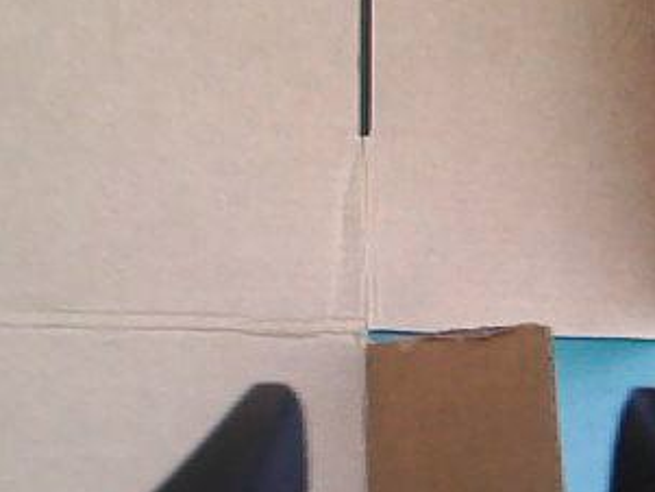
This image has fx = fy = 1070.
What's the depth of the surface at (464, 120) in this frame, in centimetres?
Roughly 34.4cm from the viewpoint.
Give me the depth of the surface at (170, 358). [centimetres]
About 31.2cm.
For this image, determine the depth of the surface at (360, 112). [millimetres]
That's 338mm.
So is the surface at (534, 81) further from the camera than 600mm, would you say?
No
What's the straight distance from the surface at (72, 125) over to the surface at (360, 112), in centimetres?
It's about 8.5cm.
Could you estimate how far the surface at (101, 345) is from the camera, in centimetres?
Maybe 30.9cm.
